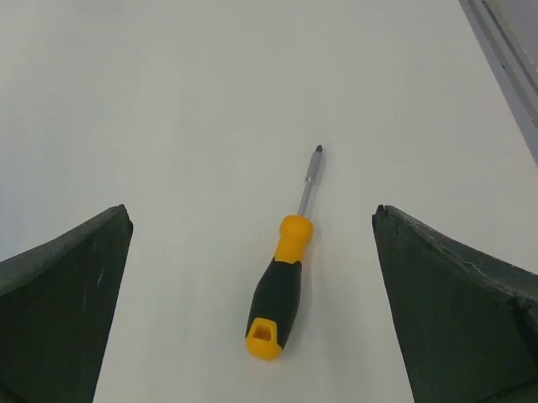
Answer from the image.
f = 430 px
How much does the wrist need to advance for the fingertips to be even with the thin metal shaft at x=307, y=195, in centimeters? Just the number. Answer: 13.3
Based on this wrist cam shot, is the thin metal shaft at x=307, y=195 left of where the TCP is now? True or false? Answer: false
